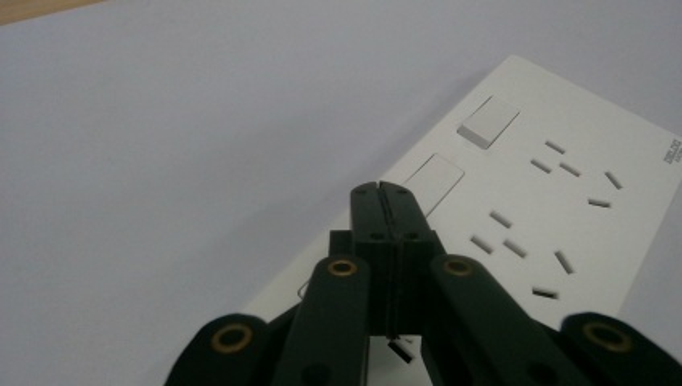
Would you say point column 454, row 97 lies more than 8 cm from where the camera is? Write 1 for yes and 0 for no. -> 1
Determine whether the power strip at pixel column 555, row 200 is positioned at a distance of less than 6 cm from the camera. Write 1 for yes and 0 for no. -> 0
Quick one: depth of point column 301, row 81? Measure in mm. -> 190 mm
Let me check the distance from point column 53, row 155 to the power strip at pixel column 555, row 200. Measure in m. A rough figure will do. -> 0.22 m
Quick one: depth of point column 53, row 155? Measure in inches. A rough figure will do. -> 6 in
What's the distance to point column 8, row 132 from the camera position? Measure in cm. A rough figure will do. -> 17 cm
